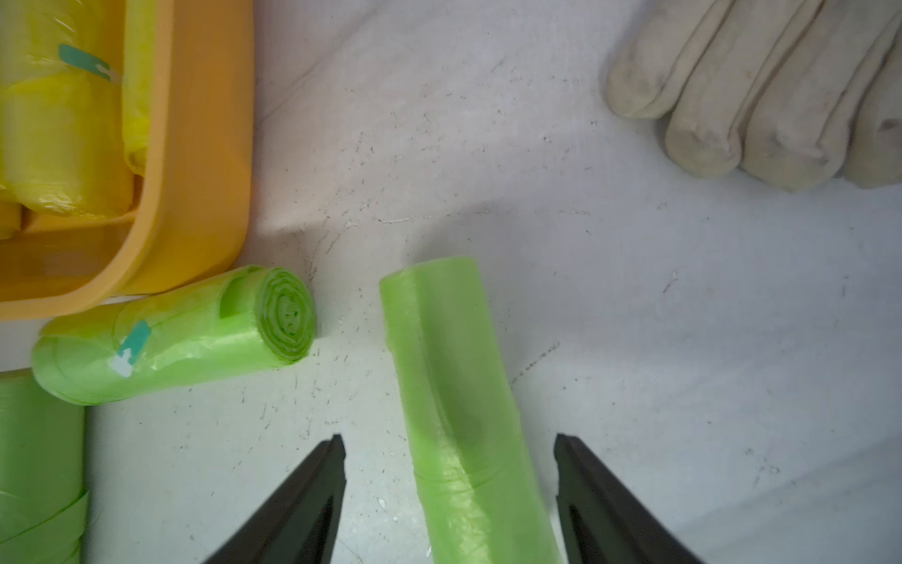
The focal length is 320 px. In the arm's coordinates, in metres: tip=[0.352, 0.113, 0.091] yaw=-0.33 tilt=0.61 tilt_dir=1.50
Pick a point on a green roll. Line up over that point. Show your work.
Green roll: pixel (453, 371)
Spot straight below the gripper: (462, 421)
Error right in the image ≈ -0.004 m
Error up in the image ≈ 0.018 m
Image right, in the arm's axes = (cos(yaw), sin(yaw)) = (cos(-0.33), sin(-0.33)) = (0.946, -0.324)
Image up, in the arm's axes = (-sin(yaw), cos(yaw)) = (0.324, 0.946)
Move = error right × image right + error up × image up = -0.004 × (0.946, -0.324) + 0.018 × (0.324, 0.946) = (0.002, 0.018) m
New position = tip + move = (0.352, 0.113) + (0.002, 0.018) = (0.354, 0.131) m
Distance to move = √(0.002² + 0.018²) = 0.018 m
Lined up to begin with (within 0.02 m)? 0.018 < 0.02, so yes
